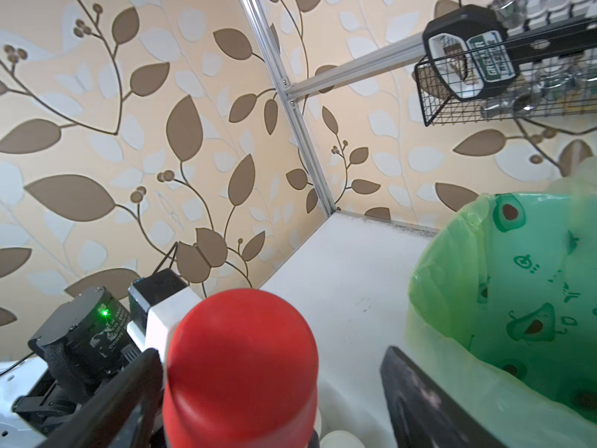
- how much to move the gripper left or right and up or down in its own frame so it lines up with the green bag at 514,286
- Right: 32.4 cm / down: 13.5 cm.
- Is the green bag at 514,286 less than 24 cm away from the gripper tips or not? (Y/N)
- N.
